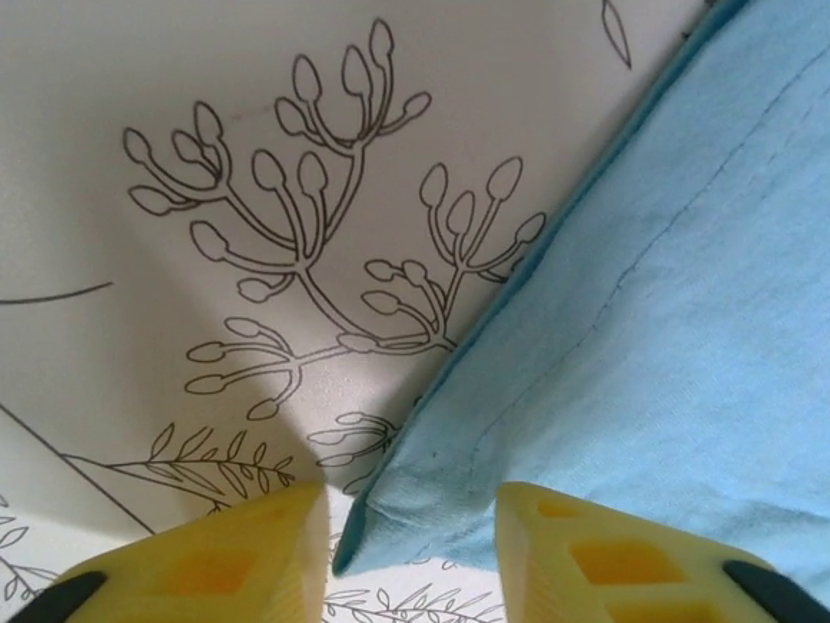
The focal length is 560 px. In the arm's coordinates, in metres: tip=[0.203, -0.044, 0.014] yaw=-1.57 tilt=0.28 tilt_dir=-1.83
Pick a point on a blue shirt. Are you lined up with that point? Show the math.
Blue shirt: pixel (684, 288)
Where the gripper would land: (413, 507)
Gap right in the image ≈ 0.047 m
Gap up in the image ≈ 0.033 m
Image right, in the arm's axes = (cos(yaw), sin(yaw)) = (cos(-1.57), sin(-1.57)) = (0.001, -1.000)
Image up, in the arm's axes = (-sin(yaw), cos(yaw)) = (1.000, 0.001)
Move = gap right * image right + gap up * image up = 0.047 * (0.001, -1.000) + 0.033 * (1.000, 0.001) = (0.033, -0.047) m
Target = tip + move = (0.203, -0.044) + (0.033, -0.047) = (0.236, -0.091) m
Distance to move = sqrt(0.033^2 + (-0.047)^2) = 0.057 m
Lined up (within 0.02 m)? 0.057 >= 0.02, so no
